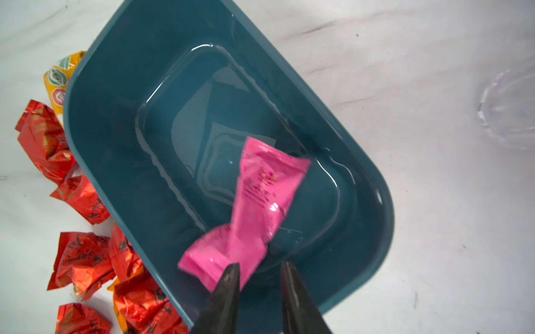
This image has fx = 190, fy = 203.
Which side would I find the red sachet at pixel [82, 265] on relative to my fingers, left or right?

Left

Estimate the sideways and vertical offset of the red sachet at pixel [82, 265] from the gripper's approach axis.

17.8 centimetres left and 7.5 centimetres down

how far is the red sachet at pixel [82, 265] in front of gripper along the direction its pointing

6.0 centimetres

